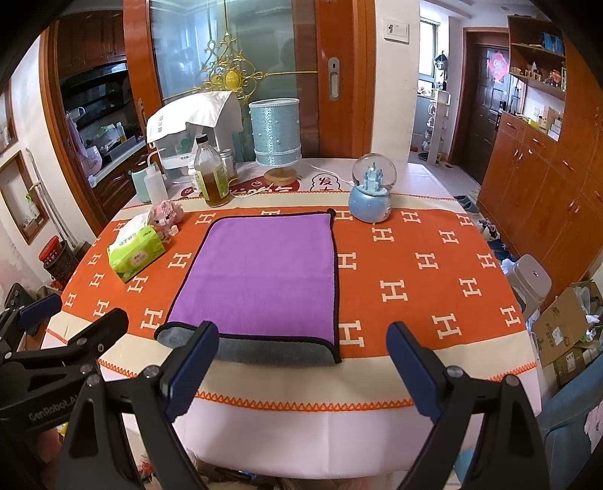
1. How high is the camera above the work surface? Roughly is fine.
It's 0.32 m up.
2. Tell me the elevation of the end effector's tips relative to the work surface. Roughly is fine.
I'd estimate 0.20 m.
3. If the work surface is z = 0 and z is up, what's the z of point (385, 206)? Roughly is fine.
It's 0.05 m up.
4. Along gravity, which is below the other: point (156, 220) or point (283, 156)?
It's point (156, 220).
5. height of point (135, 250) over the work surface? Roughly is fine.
Its height is 0.06 m.
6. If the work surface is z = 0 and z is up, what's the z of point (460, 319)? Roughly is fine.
It's 0.00 m up.
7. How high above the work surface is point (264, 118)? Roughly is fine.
Its height is 0.20 m.
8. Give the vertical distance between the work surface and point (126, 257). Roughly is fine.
Its height is 0.06 m.
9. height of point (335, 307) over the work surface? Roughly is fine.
It's 0.00 m up.
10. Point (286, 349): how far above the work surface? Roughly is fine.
It's 0.02 m up.
